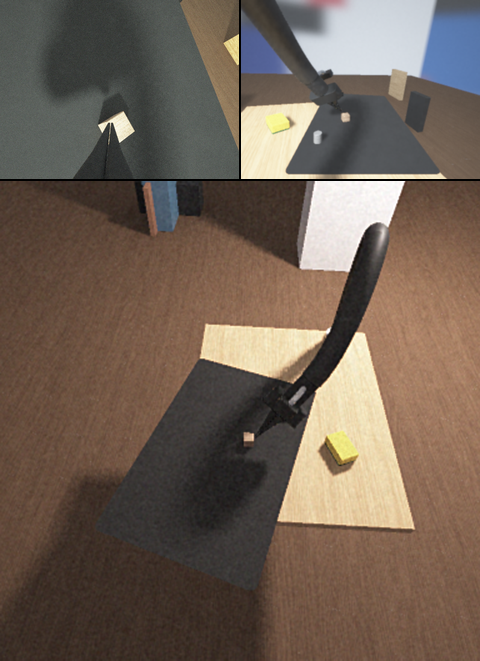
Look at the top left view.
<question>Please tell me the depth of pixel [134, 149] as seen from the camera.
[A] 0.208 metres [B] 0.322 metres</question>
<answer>A</answer>
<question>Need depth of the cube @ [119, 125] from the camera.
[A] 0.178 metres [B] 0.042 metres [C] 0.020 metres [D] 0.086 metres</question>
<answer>A</answer>
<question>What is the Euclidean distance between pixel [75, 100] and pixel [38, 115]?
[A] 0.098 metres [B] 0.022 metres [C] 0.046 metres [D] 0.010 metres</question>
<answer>C</answer>
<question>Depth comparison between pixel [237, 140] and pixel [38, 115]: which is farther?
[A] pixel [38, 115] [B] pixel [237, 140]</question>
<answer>B</answer>
